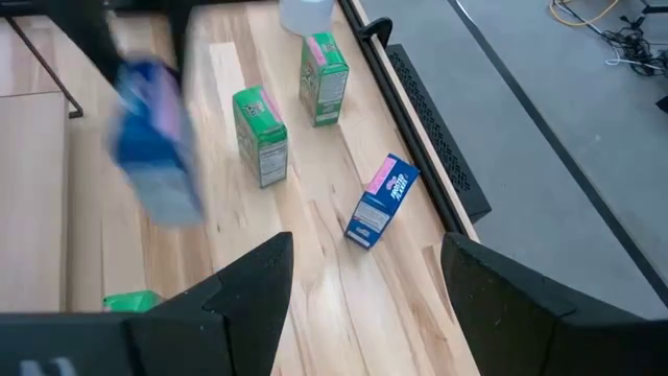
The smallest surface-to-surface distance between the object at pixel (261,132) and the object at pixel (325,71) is 8.3 cm.
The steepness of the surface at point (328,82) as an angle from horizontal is 90°.
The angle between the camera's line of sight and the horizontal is 61°.
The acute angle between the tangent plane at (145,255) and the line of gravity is 90°.
